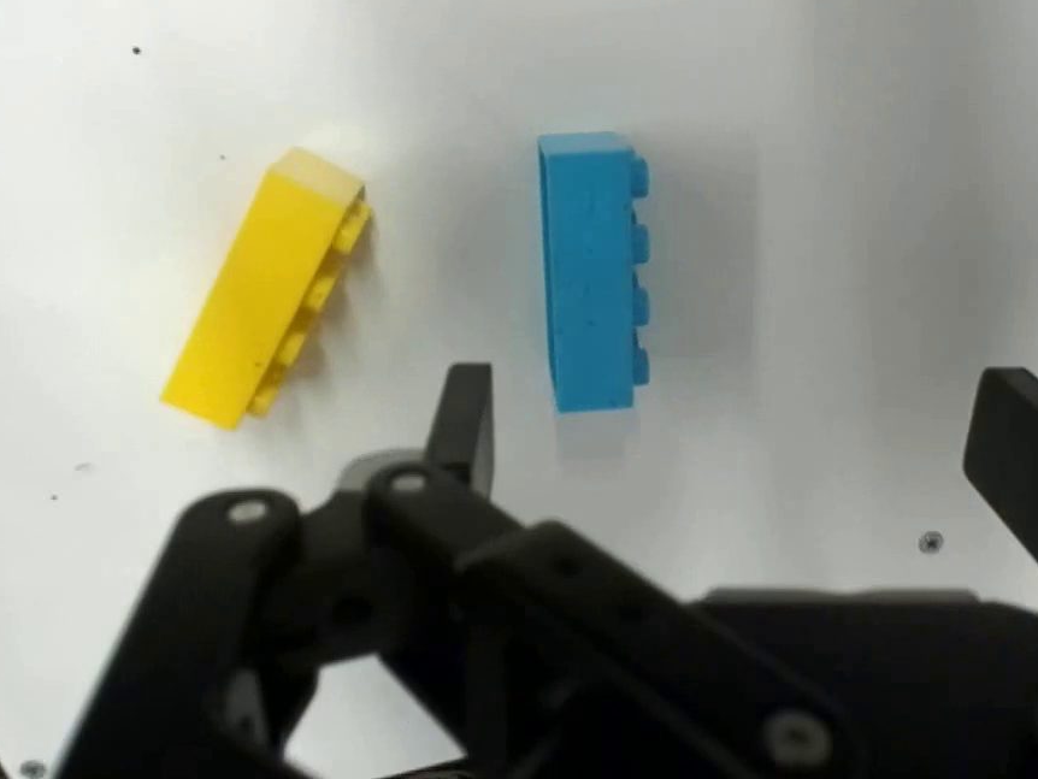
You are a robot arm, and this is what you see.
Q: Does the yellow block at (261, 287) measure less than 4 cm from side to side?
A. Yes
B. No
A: A
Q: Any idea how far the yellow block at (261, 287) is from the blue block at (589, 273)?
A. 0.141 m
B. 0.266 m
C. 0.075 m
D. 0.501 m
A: C
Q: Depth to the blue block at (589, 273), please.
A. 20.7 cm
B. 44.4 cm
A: A
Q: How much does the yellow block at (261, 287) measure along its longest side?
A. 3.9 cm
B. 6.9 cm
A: B
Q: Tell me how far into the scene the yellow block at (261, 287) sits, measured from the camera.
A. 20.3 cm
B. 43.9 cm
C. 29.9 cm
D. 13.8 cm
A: A
